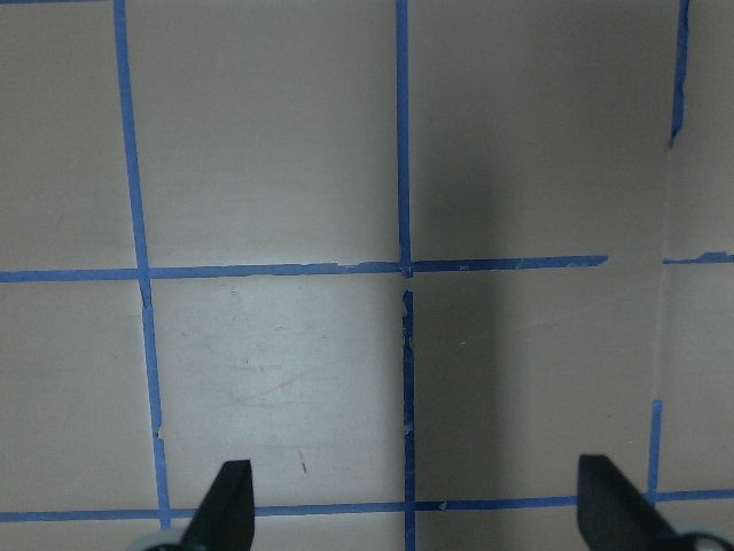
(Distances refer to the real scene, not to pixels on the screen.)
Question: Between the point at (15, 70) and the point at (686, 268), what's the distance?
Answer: About 61.5 centimeters

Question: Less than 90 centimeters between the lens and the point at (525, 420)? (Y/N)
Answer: Y

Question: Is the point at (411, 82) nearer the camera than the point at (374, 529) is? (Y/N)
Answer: Y

